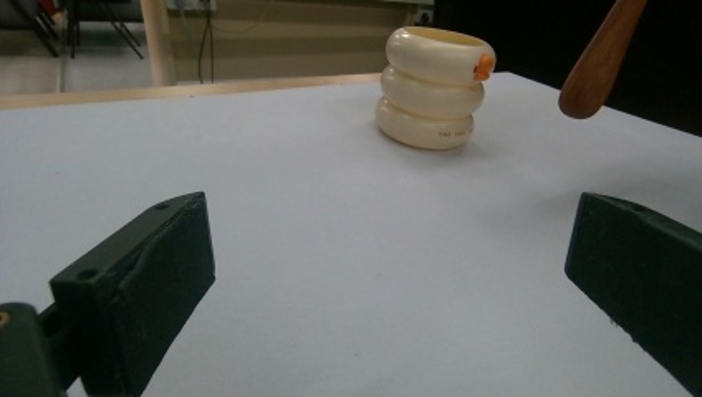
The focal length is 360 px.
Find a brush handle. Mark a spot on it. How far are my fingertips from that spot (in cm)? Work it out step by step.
Where the fingertips would meet: pixel (383, 205), depth ≈ 11.2 cm
Brush handle: pixel (591, 78), depth ≈ 24.9 cm
Forward = object depth - fingertip depth = 24.9 - 11.2 = 13.7 cm
Right of the fingertips ≈ 15.8 cm
Down from the fingertips ≈ -8.6 cm
Straight-line distance = √(forward² + right² + down²) = √(13.7² + 15.8² + (-8.6)²) = 22.6 cm
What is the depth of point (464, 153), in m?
0.37
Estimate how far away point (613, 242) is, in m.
0.08
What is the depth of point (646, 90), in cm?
76.6
